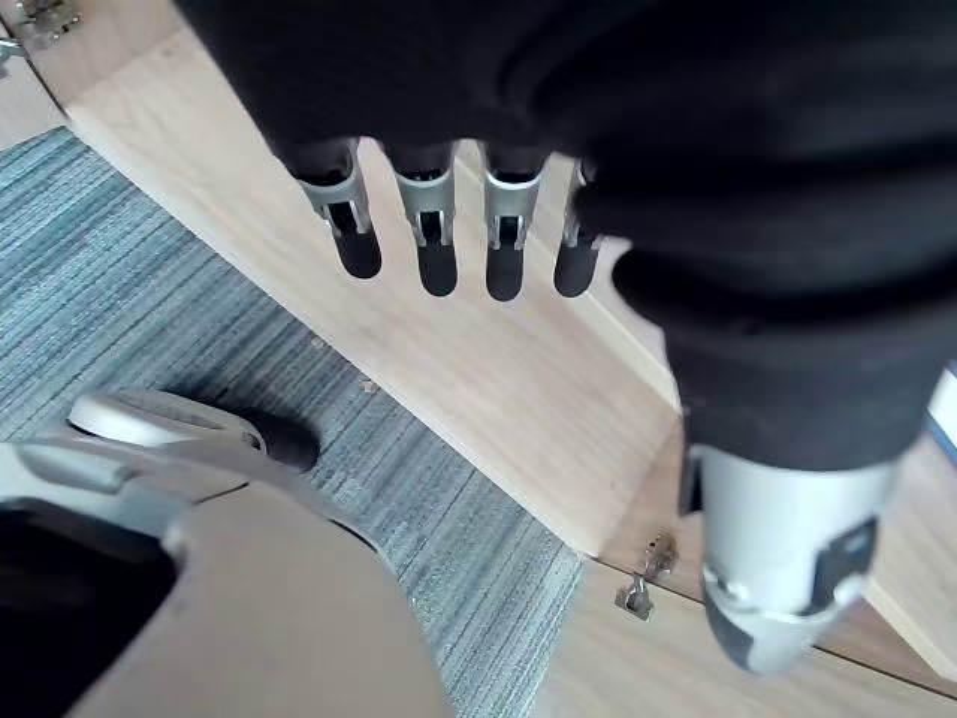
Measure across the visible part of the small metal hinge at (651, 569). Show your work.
Physical span ~ 10.5 cm
Opposite edges: (630, 612), (669, 535)
Apparent span = sqrt((669 - 630)**2 + (612 - 535)**2) = 86 px
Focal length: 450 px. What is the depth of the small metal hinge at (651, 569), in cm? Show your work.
Depth = focal length * physical span / apparent span = 450 * 10.5 / 86 = 54.9 cm
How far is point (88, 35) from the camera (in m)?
0.42
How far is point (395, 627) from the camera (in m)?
0.15
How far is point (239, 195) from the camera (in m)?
0.52
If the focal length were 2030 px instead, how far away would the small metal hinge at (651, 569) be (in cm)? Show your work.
Depth = focal length * physical span / apparent span = 2030 * 10.5 / 86 = 247.8 cm
